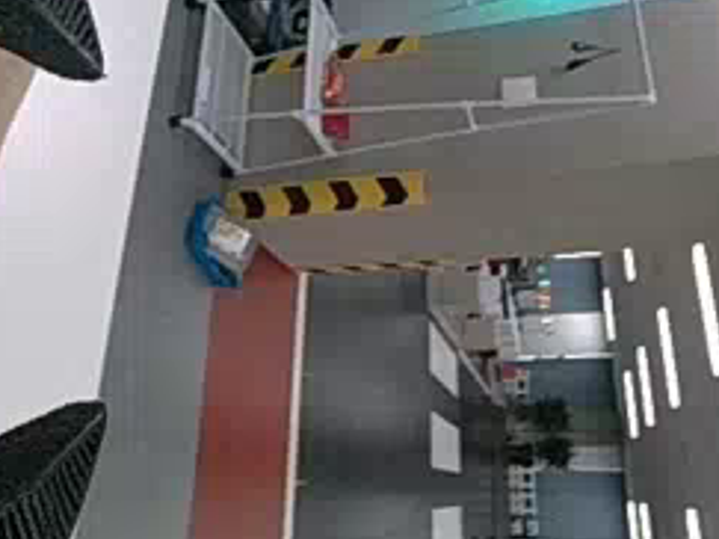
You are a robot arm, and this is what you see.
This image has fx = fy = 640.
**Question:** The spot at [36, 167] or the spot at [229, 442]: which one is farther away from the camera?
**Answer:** the spot at [229, 442]

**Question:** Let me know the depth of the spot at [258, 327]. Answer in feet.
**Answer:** roughly 9.3 feet

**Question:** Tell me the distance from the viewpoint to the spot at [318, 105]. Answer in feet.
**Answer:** roughly 7.3 feet

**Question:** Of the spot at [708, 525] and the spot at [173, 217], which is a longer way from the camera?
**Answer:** the spot at [708, 525]

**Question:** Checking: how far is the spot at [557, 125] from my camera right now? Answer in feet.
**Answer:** roughly 7.3 feet

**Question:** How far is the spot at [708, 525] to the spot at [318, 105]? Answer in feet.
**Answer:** roughly 22.5 feet

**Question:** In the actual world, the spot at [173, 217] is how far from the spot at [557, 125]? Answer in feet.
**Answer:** roughly 4.5 feet

